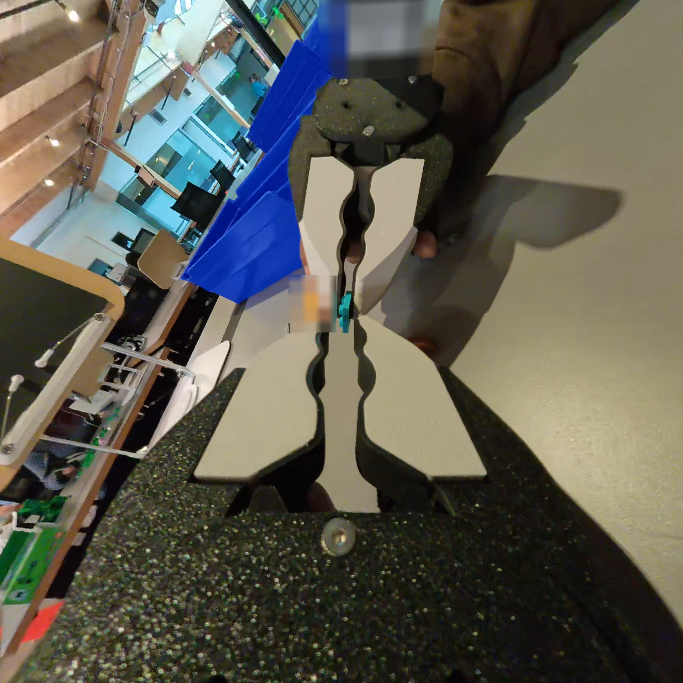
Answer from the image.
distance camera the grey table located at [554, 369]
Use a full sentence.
As far as I can tell, the grey table located at [554, 369] is 0.134 metres from the camera.
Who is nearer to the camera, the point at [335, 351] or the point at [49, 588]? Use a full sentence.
For the point at [335, 351] versus the point at [49, 588], closer to the camera is the point at [335, 351].
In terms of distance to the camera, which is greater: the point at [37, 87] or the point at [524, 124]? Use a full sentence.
In this photo, of the point at [37, 87] and the point at [524, 124], the more distant one is the point at [37, 87].
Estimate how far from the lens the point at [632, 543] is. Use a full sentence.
From the lens, the point at [632, 543] is about 0.095 metres away.
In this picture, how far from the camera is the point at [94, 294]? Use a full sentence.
The z-distance from the camera to the point at [94, 294] is 0.450 metres.
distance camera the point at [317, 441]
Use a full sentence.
The point at [317, 441] lies at roughly 0.071 metres from the camera.
